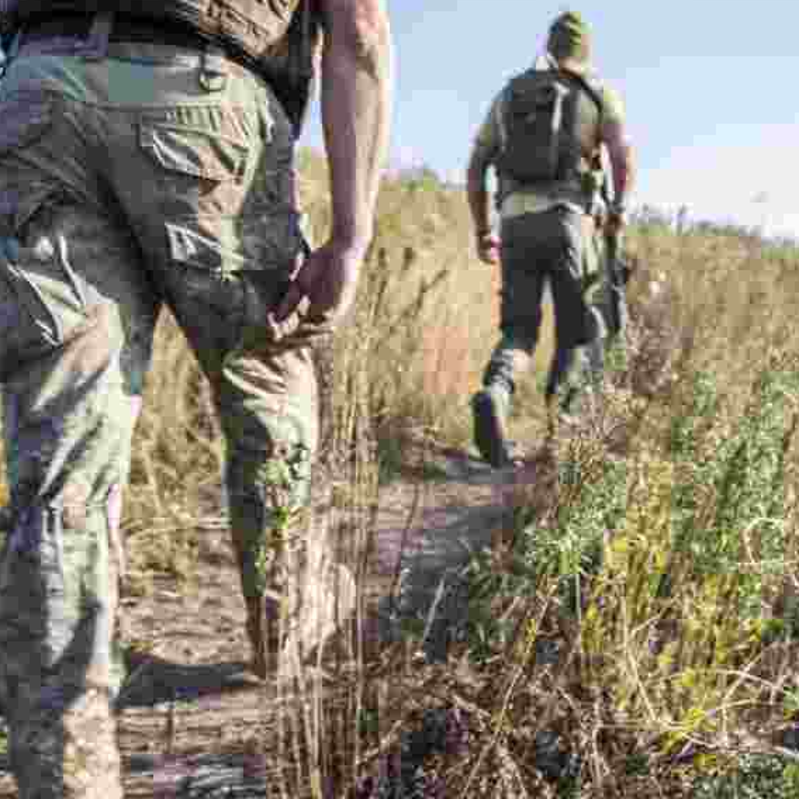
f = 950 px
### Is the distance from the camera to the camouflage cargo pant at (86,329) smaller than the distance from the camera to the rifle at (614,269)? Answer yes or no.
Yes

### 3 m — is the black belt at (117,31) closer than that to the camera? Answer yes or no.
Yes

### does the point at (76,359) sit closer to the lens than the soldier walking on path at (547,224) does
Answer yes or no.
Yes

